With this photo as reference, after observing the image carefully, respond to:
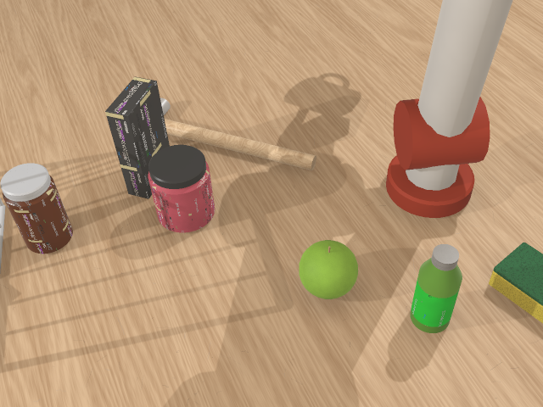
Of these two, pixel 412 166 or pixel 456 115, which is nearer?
pixel 456 115

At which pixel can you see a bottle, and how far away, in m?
(436, 290), 0.752 m

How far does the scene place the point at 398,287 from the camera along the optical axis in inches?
34.17

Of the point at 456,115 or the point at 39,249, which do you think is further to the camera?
the point at 39,249

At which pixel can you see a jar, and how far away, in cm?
(36, 208), 86.1 cm

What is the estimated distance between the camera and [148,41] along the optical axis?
1.323 meters

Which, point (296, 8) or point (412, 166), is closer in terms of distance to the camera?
point (412, 166)

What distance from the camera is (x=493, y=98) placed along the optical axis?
45.24 inches

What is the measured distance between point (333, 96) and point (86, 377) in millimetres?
661

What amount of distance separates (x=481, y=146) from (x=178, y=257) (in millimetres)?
455

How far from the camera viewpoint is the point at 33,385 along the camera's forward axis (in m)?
0.785

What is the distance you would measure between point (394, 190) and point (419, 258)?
0.115 m

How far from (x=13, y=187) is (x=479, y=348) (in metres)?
0.643

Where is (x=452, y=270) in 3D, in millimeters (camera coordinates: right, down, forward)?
(212, 78, 743)

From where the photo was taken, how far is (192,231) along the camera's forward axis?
94.3 centimetres

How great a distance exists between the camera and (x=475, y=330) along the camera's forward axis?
817mm

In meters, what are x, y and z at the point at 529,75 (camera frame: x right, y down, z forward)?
(0.485, -0.240, 1.193)

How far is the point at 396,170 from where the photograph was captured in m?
0.977

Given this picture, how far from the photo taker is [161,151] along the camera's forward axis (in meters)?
0.919
